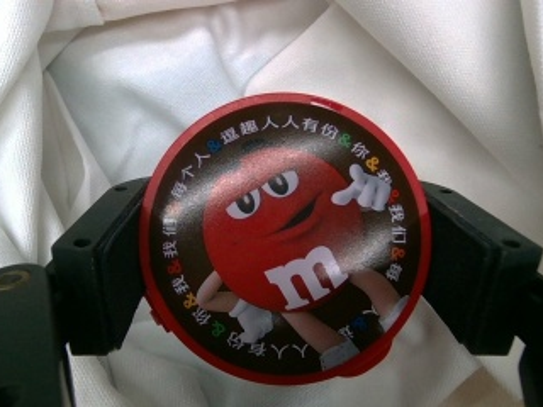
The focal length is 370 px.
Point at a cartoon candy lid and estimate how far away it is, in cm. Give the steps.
Location: (285, 219)
Edge pixels: (285, 94), (285, 384)
Size in pixels = 384 - 94 = 290 px
Actual size: about 5.9 cm
Depth = focal length * actual size / size in pixels = 370 * 5.9 / 290 = 7.5 cm
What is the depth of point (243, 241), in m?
0.074
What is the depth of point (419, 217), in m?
0.075
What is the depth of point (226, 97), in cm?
15.8
